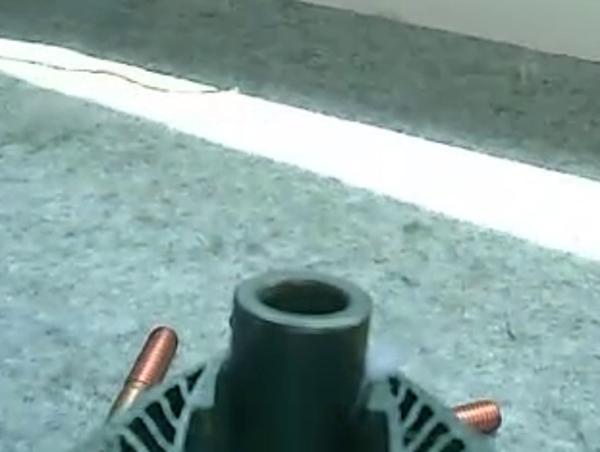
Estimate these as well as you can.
- which one is more distant the black sleeve near column 298, row 402 or the surface at column 81, row 431
Answer in JSON.
- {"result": "surface at column 81, row 431"}
- which one is more distant the surface at column 489, row 431 or the surface at column 298, row 172
Answer in JSON.
- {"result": "surface at column 298, row 172"}
- which one is more distant the surface at column 10, row 385 or the surface at column 8, row 37
Answer in JSON.
- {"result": "surface at column 8, row 37"}
- which one is more distant the surface at column 112, row 74 or the surface at column 205, row 226
Answer in JSON.
- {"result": "surface at column 112, row 74"}
